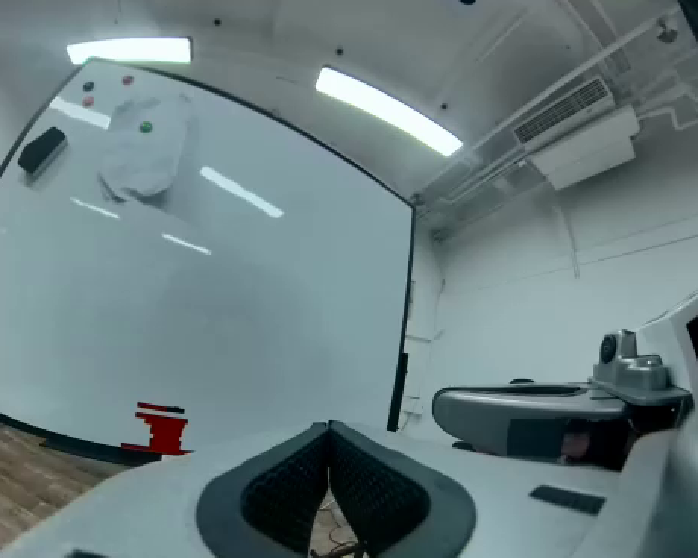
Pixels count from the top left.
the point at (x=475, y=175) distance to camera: 2207 mm
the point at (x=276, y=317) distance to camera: 508 mm
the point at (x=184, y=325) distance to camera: 382 mm
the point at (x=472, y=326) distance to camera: 2587 mm
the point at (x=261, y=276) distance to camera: 502 mm
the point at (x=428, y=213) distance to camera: 3016 mm
